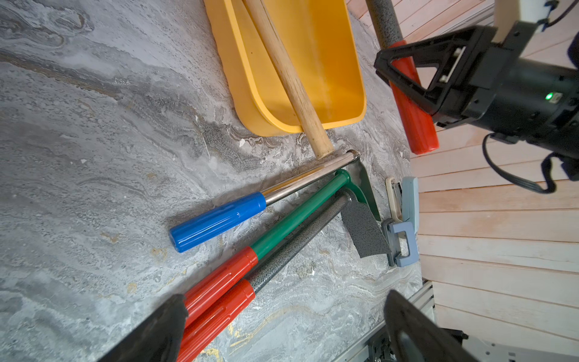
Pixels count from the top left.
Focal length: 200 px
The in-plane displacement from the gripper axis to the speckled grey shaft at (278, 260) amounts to 0.7 cm to the left and 11.4 cm down.
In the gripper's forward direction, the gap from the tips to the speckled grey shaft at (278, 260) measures 13.2 cm.
